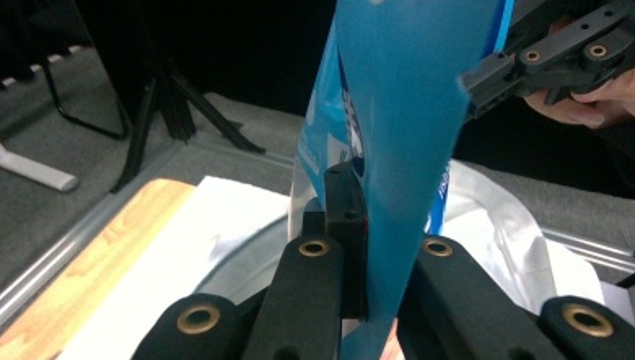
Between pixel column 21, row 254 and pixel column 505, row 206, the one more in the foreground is pixel column 505, row 206.
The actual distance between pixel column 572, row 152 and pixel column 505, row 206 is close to 104.7 cm.
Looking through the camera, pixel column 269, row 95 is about 144.2 cm away.
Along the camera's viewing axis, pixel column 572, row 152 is 109.1 cm out.
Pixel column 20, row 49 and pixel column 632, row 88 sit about 242.2 cm from each other.
